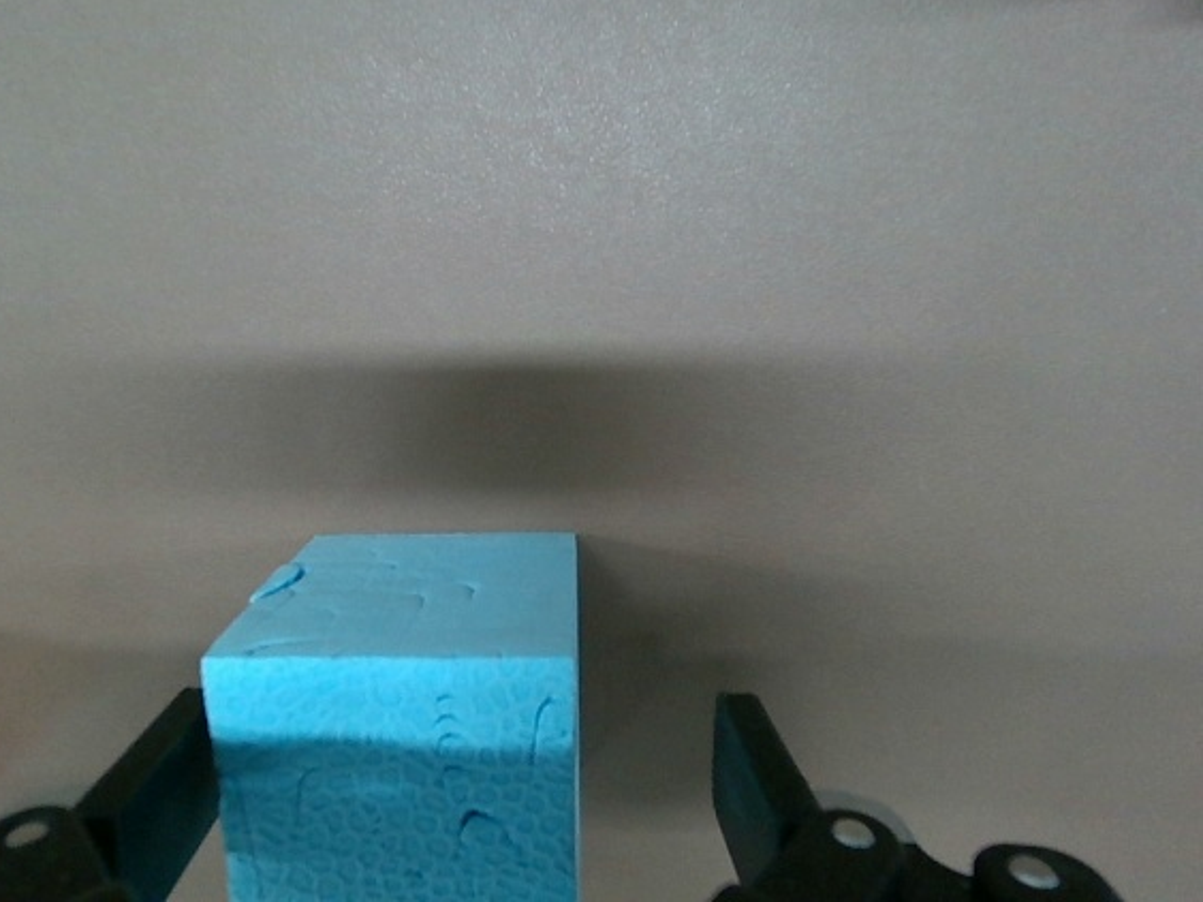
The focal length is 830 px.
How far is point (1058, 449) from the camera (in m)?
0.178
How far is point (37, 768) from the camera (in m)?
0.198
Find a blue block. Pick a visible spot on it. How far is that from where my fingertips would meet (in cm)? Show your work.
Where the fingertips would meet: at (474, 711), depth ~ 16.4 cm
Blue block: at (394, 682), depth ~ 12.7 cm
Ahead = object depth - fingertip depth = 12.7 - 16.4 = -3.7 cm
Right of the fingertips ~ -1.0 cm
Down from the fingertips ~ -1.9 cm
Distance = sqrt(ahead**2 + right**2 + down**2) = sqrt((-3.7)**2 + (-1.0)**2 + (-1.9)**2) = 4.3 cm
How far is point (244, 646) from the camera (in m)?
0.131
